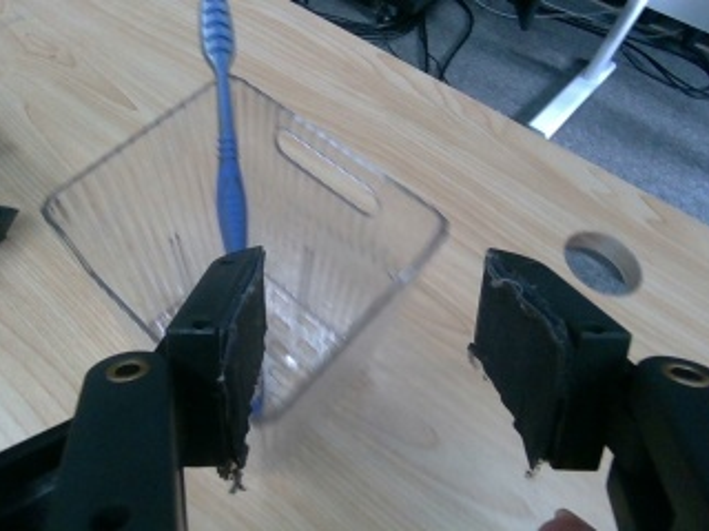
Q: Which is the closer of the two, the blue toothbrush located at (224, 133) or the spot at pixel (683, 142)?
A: blue toothbrush located at (224, 133)
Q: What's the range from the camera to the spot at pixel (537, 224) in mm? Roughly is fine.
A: 328
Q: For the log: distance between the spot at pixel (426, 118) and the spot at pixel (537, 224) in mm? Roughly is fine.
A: 119
